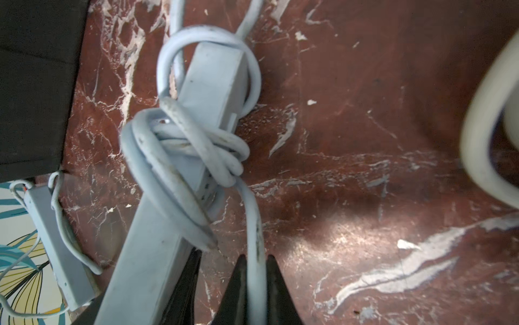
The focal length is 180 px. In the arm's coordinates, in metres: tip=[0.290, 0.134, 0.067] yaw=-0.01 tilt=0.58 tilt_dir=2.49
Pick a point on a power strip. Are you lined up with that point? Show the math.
Power strip: at (155, 251)
Spot straight below the gripper: (288, 219)
Offset right in the picture ≈ -0.039 m
Offset up in the picture ≈ 0.011 m, after correcting for the viewing angle (in raw pixels, the point is below the landing spot)
Picture right, in the arm's axes = (cos(yaw), sin(yaw)) = (cos(-0.01), sin(-0.01)) = (1.000, -0.010)
Picture up, in the arm's axes = (-sin(yaw), cos(yaw)) = (0.010, 1.000)
Move = offset right · picture right + offset up · picture up = -0.039 · (1.000, -0.010) + 0.011 · (0.010, 1.000) = (-0.039, 0.011) m
Goal = tip + move = (0.290, 0.134) + (-0.039, 0.011) = (0.251, 0.145) m
Length of the move = √((-0.039)² + 0.011²) = 0.041 m
Lined up (within 0.02 m)? 0.041 ≥ 0.02, so no
